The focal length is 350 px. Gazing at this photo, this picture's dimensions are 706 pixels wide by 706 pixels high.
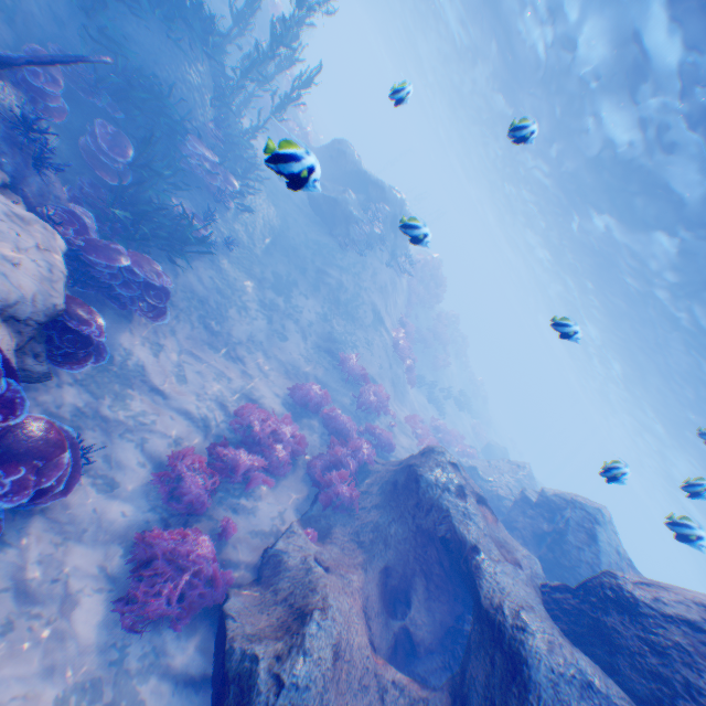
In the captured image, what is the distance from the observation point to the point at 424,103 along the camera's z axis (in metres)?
47.7

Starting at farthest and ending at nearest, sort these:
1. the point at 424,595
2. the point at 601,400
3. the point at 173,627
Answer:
the point at 601,400 > the point at 424,595 > the point at 173,627

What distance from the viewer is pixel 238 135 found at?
44.9ft

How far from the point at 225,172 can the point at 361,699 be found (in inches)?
543

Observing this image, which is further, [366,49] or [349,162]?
[366,49]

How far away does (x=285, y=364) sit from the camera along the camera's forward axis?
1246 centimetres

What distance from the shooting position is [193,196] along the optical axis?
1111 cm

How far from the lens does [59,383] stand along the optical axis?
6.20 m

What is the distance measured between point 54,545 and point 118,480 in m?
1.40

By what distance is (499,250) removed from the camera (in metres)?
57.2

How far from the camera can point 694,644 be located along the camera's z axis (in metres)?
4.75

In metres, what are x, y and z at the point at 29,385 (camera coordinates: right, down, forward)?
(-5.27, 0.53, 5.75)

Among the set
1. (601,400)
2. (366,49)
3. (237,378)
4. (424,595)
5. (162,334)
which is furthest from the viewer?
(366,49)

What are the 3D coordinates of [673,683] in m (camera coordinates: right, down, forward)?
(4.14, 4.27, 4.56)

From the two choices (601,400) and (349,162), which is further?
(601,400)

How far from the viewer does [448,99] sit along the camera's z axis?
114 ft

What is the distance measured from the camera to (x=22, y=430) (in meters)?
4.59

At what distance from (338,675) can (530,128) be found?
835 centimetres

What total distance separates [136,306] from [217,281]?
358 centimetres

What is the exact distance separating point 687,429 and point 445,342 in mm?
16800

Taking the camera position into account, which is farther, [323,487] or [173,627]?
[323,487]

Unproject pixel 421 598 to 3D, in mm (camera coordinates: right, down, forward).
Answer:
(1518, 5405, 7773)

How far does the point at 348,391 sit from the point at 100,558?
938 centimetres
